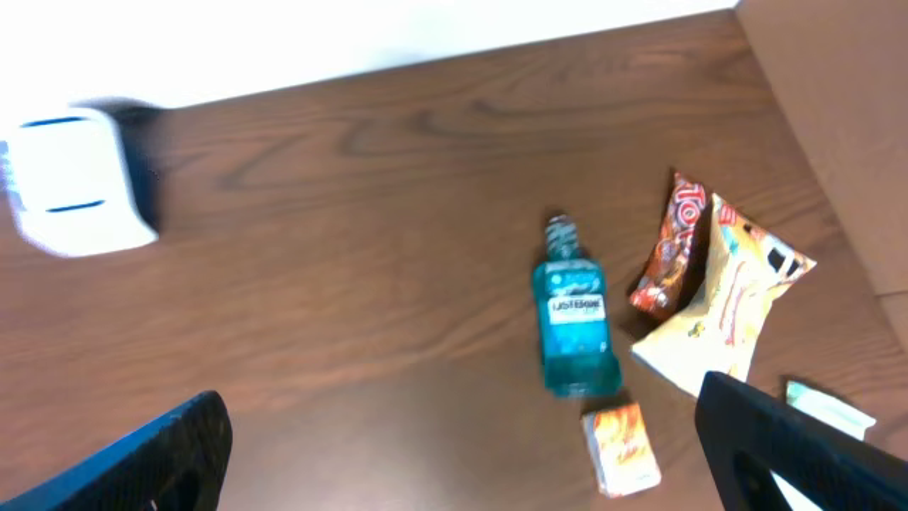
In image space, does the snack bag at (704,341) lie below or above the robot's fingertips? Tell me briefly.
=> The snack bag at (704,341) appears above the robot's fingertips in the shot.
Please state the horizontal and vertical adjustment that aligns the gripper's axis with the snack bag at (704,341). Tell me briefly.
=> Shift 9.5 in right and 7.3 in down.
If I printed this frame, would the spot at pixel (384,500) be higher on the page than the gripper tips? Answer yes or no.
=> No.
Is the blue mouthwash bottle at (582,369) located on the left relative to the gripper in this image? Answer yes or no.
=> no
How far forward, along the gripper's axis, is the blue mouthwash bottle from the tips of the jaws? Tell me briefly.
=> 11.7 in.
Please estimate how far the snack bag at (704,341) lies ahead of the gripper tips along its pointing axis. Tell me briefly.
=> The snack bag at (704,341): 11.5 in.
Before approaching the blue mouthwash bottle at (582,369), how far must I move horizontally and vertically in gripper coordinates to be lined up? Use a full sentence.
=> It's 5.1 in right and 8.8 in down in the gripper's frame.
